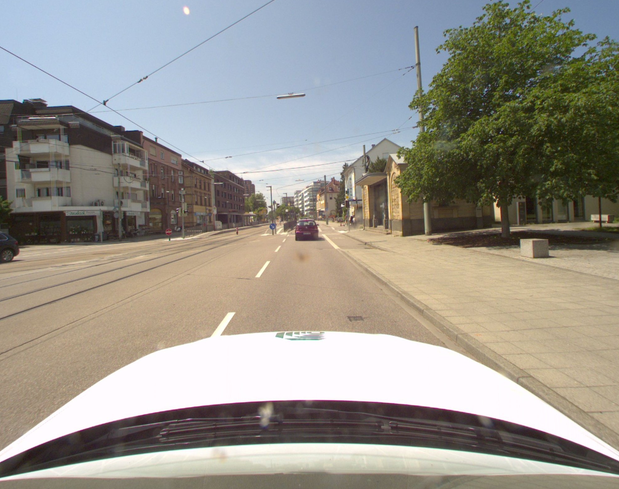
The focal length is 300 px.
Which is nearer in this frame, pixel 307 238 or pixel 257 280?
pixel 257 280

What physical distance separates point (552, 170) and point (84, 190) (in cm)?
3759

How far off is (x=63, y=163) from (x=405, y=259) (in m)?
34.7

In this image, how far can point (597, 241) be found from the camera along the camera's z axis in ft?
36.6

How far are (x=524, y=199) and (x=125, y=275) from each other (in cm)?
2258

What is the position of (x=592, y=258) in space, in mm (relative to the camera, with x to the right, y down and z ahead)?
(7224, 314, 8121)

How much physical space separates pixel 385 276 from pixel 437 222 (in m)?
13.4

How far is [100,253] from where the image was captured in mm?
16372

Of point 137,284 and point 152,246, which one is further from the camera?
point 152,246

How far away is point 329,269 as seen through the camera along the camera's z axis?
28.7ft

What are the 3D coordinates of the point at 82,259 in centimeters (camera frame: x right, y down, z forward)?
(-1090, 69, 1408)

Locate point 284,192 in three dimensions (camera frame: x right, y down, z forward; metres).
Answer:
(-3.39, -6.78, 39.19)

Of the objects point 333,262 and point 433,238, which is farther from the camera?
point 433,238

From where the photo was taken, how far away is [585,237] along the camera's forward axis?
1267cm

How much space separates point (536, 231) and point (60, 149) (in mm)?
39349

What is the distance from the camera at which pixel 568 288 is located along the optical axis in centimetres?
544

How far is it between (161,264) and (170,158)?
46.5 metres

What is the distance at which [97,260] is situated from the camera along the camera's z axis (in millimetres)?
13355

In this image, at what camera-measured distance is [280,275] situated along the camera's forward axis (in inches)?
312

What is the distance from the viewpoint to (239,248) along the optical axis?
1606cm

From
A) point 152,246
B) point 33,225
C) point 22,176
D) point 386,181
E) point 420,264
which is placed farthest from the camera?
point 33,225

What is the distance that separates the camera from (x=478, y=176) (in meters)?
12.9

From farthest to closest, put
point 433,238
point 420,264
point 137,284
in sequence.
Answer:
point 433,238 > point 420,264 > point 137,284
